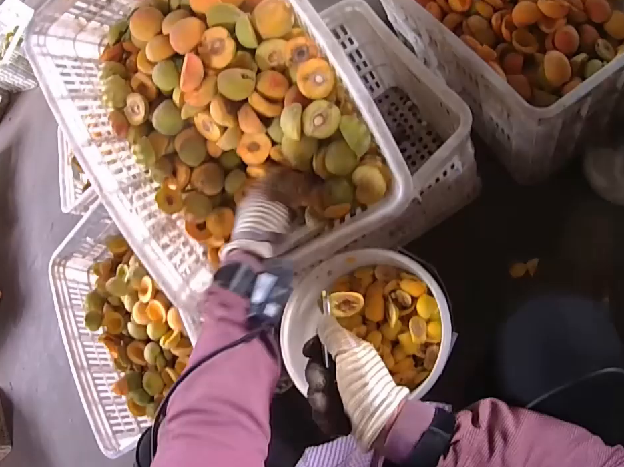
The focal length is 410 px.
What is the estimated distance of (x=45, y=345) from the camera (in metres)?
1.246

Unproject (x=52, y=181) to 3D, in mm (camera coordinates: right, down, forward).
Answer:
(-1052, -208, 1414)

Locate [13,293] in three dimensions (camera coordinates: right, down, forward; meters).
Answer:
(-1.315, 0.282, 1.448)

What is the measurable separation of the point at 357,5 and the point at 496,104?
29.9cm

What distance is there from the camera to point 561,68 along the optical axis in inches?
19.45

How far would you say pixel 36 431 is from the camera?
3.856 ft

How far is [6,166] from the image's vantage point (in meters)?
1.802

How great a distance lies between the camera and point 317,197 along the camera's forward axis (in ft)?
1.859

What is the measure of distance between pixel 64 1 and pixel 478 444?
72.1 cm

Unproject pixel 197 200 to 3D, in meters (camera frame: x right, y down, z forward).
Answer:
(-0.180, -0.051, 0.626)

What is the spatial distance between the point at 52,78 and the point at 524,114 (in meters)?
0.676

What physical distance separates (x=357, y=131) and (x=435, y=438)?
371 mm

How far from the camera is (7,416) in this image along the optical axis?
4.255 feet

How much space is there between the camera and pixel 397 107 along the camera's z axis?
2.837ft

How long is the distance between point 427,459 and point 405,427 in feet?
0.118

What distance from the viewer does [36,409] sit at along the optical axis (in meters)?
1.189

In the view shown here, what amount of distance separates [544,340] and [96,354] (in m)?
0.879

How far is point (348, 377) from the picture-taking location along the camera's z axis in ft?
1.137
